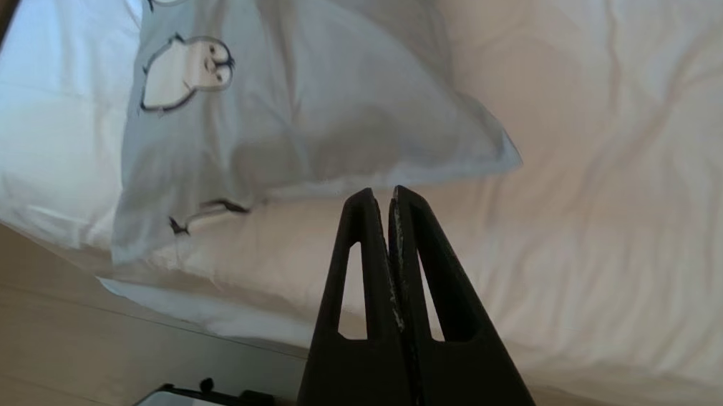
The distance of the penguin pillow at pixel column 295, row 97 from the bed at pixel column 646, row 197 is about 34.4 centimeters.
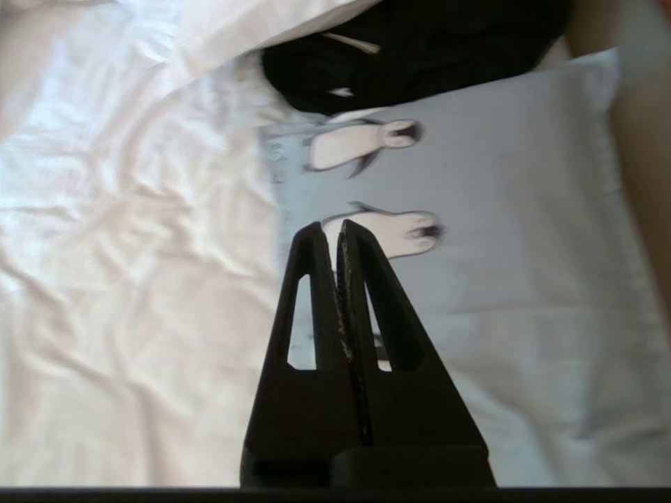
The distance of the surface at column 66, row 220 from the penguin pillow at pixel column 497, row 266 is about 57.7 centimeters.
